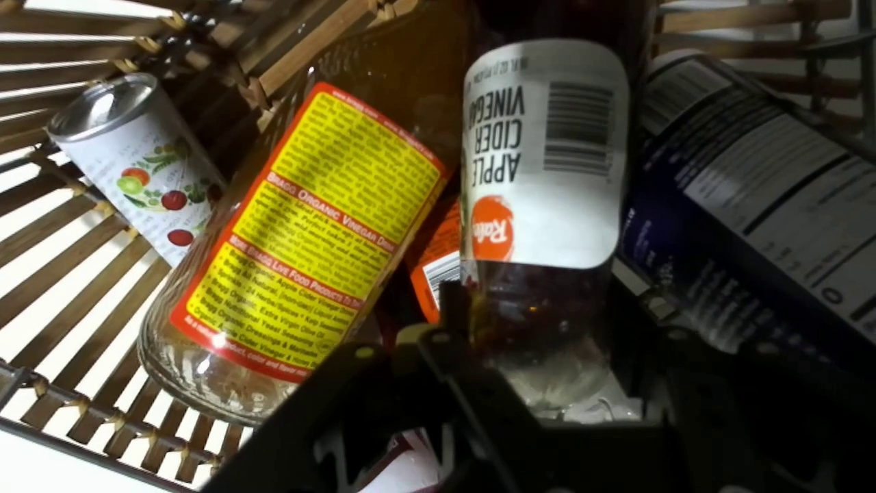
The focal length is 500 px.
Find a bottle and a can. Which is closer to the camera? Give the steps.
Bottle: at (555, 77), depth ~ 14.0 cm
Can: at (120, 131), depth ~ 17.0 cm
Compare the depths: 14.0 < 17.0
Closer: bottle
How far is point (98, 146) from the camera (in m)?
0.17
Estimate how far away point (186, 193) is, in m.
0.19
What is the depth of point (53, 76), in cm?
16.8
